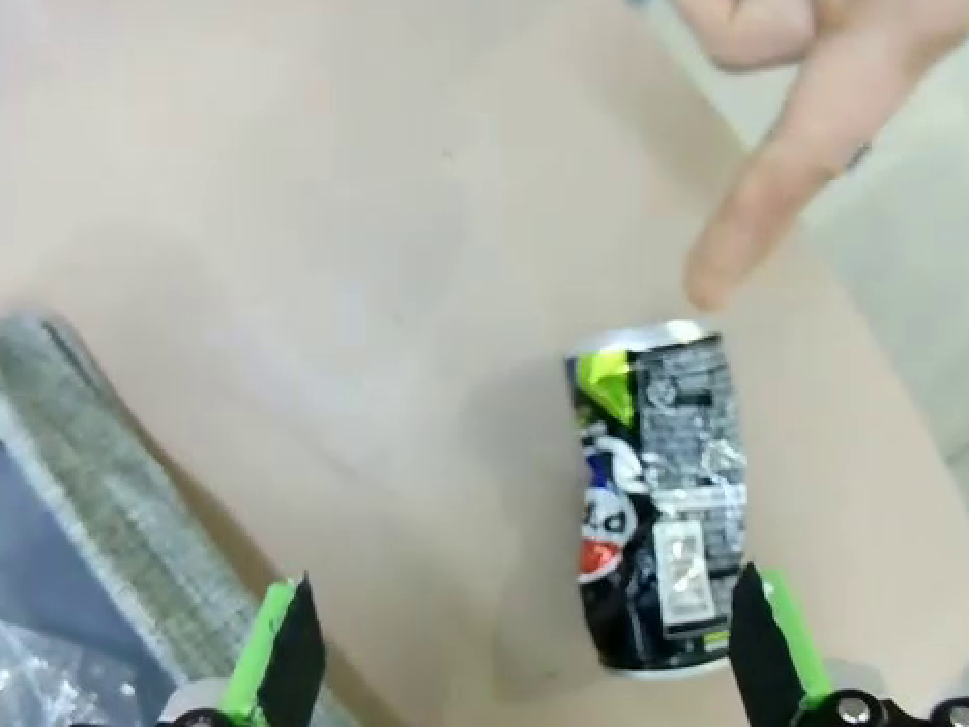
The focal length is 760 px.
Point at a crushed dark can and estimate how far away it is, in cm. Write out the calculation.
Position in the image: (653, 388)
Edge pixels: (652, 329), (669, 676)
Apparent span = √((669 − 652)² + (676 − 329)²) = 347 px
Actual span ≈ 10.7 cm
Depth = focal length × actual span / apparent span = 760 × 10.7 / 347 = 23.4 cm
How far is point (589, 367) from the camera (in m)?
0.23
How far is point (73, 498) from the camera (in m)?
0.20
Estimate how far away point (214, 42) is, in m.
0.26
